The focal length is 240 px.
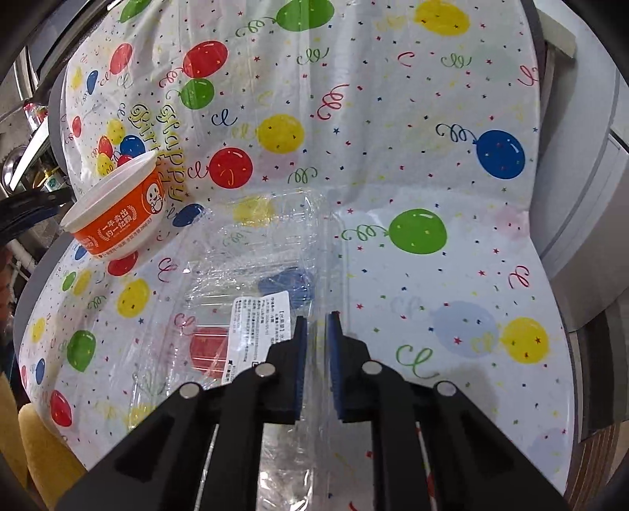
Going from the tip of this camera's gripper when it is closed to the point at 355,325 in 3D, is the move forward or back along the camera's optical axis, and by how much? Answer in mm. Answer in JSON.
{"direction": "forward", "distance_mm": 25}

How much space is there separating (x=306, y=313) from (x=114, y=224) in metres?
0.189

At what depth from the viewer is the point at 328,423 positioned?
0.379 feet

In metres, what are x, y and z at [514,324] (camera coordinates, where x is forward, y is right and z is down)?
(0.128, 0.146, 0.043)

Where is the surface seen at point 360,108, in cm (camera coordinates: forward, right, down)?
(16.7, 3.8, -12.9)

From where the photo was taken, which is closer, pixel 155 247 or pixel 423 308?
pixel 423 308

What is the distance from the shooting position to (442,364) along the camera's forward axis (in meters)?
0.127

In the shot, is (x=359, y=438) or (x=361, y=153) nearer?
(x=359, y=438)

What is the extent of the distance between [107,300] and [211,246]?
12.8cm

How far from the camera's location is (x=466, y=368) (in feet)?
0.396

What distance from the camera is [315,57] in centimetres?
14.7

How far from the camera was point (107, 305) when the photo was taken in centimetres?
16.9

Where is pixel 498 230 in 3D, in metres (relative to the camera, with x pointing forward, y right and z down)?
(0.178, 0.173, -0.033)

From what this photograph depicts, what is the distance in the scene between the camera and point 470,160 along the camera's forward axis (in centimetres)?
16.5

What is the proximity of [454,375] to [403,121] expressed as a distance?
0.193 meters

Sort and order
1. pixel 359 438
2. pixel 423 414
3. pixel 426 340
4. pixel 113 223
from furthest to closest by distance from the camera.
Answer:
1. pixel 113 223
2. pixel 426 340
3. pixel 359 438
4. pixel 423 414

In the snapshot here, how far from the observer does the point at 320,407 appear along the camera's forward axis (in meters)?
0.121

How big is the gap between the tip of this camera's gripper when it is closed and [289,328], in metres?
0.032

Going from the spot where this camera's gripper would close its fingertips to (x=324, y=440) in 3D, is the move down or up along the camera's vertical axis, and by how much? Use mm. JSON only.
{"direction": "down", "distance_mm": 61}

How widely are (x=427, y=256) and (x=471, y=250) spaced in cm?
4.4

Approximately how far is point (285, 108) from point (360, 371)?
0.206 metres

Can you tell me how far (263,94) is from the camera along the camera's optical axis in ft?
0.574

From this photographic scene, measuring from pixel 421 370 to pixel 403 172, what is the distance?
0.517ft

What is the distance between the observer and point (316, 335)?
0.495 ft

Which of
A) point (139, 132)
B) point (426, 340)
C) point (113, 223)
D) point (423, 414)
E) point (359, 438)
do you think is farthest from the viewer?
point (139, 132)

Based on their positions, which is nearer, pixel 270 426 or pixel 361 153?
pixel 270 426

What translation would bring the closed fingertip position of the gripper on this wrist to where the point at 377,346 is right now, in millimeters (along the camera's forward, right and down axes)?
(13, 38, 15)
